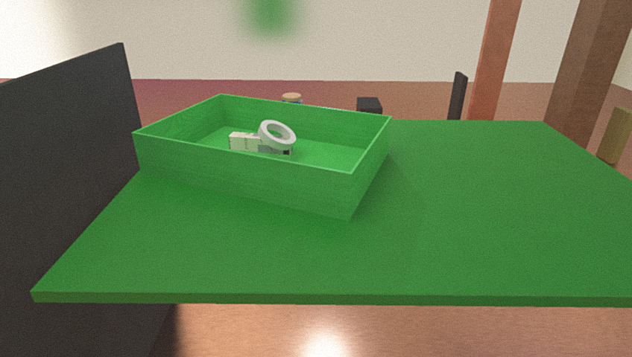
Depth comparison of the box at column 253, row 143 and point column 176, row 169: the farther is the box at column 253, row 143.
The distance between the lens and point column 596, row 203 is 93.2 centimetres.
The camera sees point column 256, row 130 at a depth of 132.6 centimetres.
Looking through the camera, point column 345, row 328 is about 169.1 centimetres away.
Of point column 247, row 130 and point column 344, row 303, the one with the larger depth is point column 247, row 130.
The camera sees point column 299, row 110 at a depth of 122.8 centimetres.
